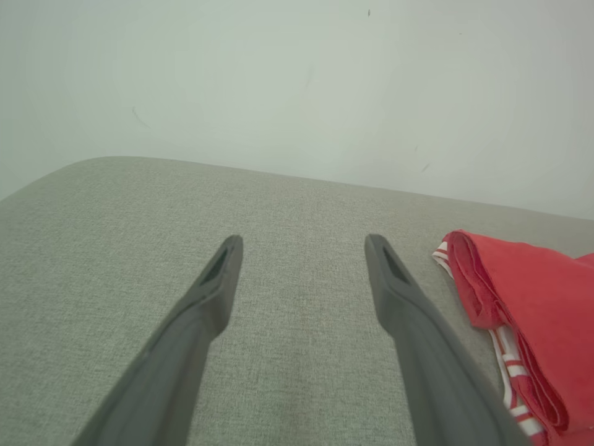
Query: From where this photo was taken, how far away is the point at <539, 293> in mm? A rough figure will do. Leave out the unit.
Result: 230
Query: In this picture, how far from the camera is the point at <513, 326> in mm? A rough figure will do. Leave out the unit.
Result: 209
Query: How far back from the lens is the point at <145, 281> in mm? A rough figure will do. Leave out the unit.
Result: 234
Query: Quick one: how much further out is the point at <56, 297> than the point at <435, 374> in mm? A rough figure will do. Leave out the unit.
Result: 155
